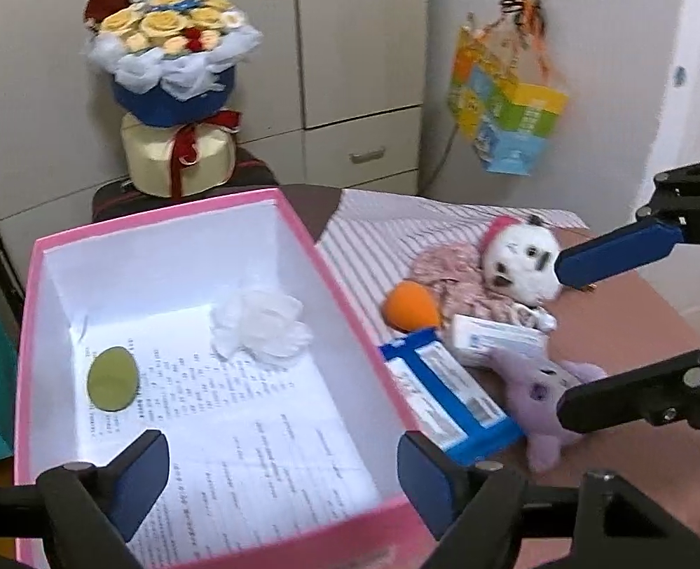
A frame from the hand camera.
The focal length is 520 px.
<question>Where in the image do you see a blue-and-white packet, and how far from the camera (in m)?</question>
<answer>(447,398), 0.371 meters</answer>
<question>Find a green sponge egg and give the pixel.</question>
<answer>(113,378)</answer>
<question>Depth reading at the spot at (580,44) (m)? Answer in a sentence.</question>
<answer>The spot at (580,44) has a depth from the camera of 0.791 meters.</answer>
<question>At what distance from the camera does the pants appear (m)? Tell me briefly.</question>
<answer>No pants in view, so I can't say.</answer>
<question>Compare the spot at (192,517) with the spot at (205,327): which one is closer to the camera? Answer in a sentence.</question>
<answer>In the depth comparison of the spot at (192,517) and the spot at (205,327), the closer one is the spot at (192,517).</answer>
